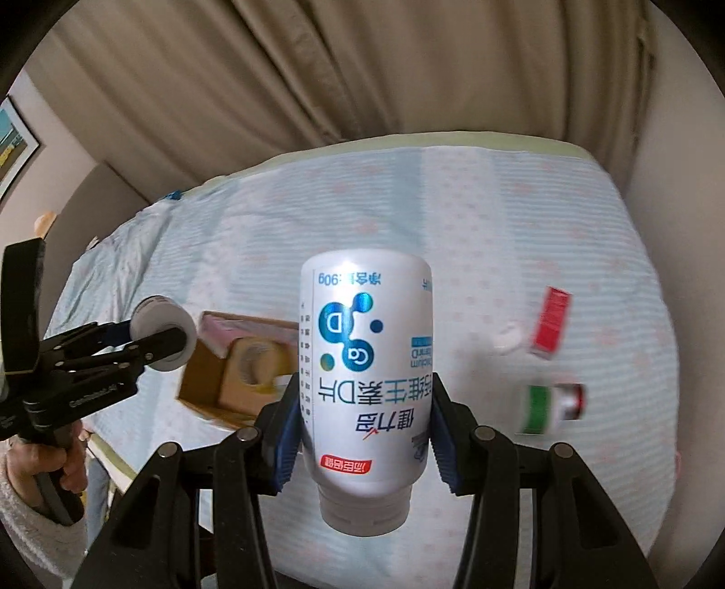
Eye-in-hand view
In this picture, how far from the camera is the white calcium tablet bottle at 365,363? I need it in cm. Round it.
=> Looks like 8 cm.
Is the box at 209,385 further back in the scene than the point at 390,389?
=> yes
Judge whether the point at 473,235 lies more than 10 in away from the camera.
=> yes
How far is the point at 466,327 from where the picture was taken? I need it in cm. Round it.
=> I'd estimate 42 cm.
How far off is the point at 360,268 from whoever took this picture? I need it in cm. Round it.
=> Maybe 8 cm.
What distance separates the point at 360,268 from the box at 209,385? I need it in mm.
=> I get 501 mm.
